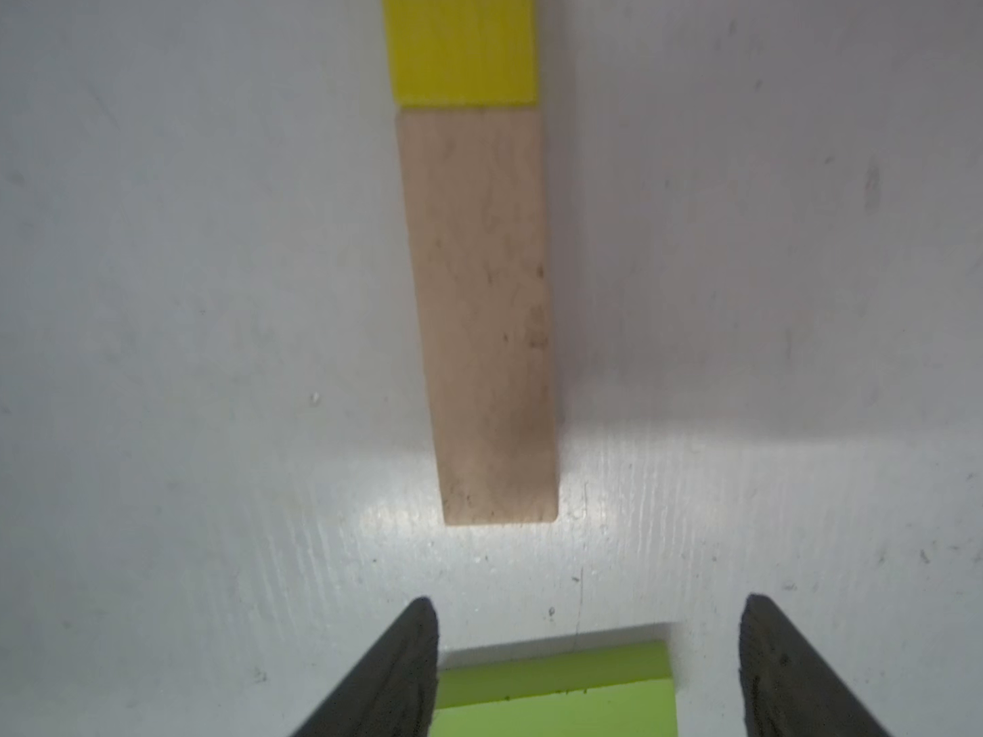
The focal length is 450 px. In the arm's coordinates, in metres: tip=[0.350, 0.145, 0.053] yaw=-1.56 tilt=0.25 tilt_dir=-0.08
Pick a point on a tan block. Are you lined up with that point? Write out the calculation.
Tan block: pixel (487, 321)
Where the gripper would land: (562, 519)
Gap right in the picture ≈ -0.017 m
Gap up in the picture ≈ 0.056 m
Picture right, in the arm's axes = (cos(yaw), sin(yaw)) = (cos(-1.56), sin(-1.56)) = (0.011, -1.000)
Picture up, in the arm's axes = (-sin(yaw), cos(yaw)) = (1.000, 0.011)
Move = gap right · picture right + gap up · picture up = -0.017 · (0.011, -1.000) + 0.056 · (1.000, 0.011) = (0.056, 0.018) m
Target = tip + move = (0.350, 0.145) + (0.056, 0.018) = (0.406, 0.163) m
Length of the move = √(0.056² + 0.018²) = 0.059 m
Lined up (within 0.02 m)? 0.059 ≥ 0.02, so no
